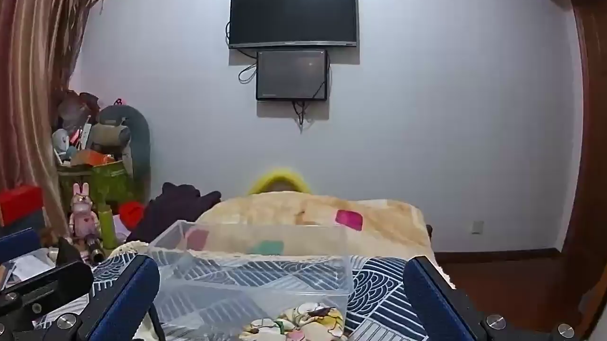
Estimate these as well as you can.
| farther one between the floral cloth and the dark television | The dark television |
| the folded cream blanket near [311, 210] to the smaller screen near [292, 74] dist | 911 mm |
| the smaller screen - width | 401 mm |
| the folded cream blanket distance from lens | 899 mm |
